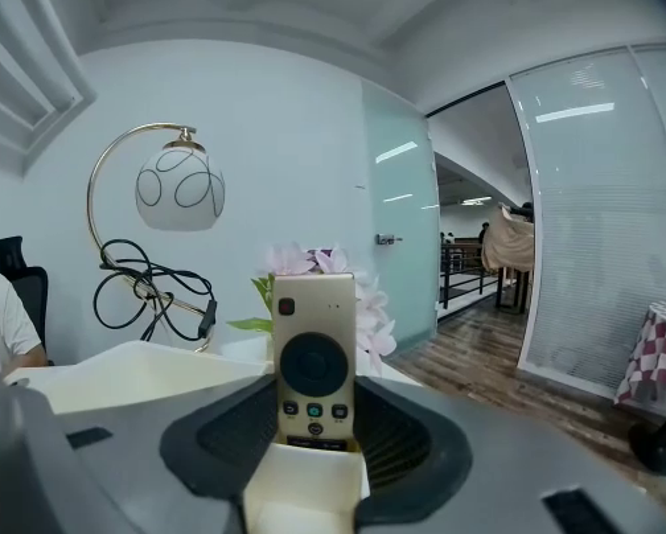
(1) Does the spot at pixel (253,243) sit beyond the 210 cm mark from the camera? Yes or no?
Solution: No.
(2) which is nearer, the spot at pixel (382,259) or the gold remote control seen at (313,357)
Reply in plain English.
Solution: The closer one is the gold remote control seen at (313,357).
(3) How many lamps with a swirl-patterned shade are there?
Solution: Just one.
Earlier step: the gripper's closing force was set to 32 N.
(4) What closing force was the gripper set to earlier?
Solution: 32 N
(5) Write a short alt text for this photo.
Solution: A gripper's view of an office with a remote control in front, a lamp by a white wall and an open glass door.
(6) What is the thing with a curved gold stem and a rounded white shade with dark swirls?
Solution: It is a lamp.
(7) From where this photo was taken, how far away is the spot at pixel (202,406)? Reply in plain English.
Solution: Its depth is about 5.6 cm.
(8) the spot at pixel (144,241) vs the spot at pixel (457,181), which is further away
Reply in plain English.
Solution: The more distant is the spot at pixel (457,181).
